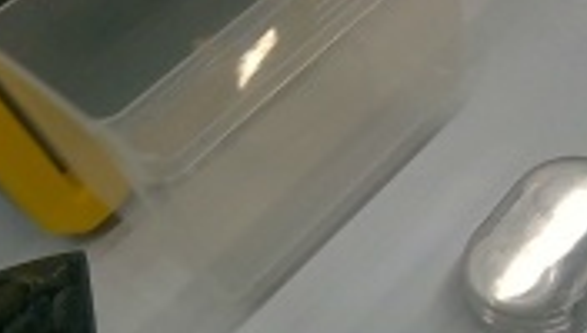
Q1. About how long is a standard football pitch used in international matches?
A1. It is usually about 100 to 110 metres long.

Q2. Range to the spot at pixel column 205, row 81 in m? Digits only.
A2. 0.167

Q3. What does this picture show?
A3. It shows a clear plastic container on a pale surface, with a yellow object and a dark object on the left and a glossy, rounded silvery object on the right.

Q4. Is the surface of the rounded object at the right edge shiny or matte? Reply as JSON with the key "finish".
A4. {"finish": "shiny"}

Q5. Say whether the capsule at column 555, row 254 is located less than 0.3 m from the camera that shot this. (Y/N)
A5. Y

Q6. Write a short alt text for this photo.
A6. A blurry close-up of a translucent plastic container with a yellow object beside it and a shiny rounded object to the right.

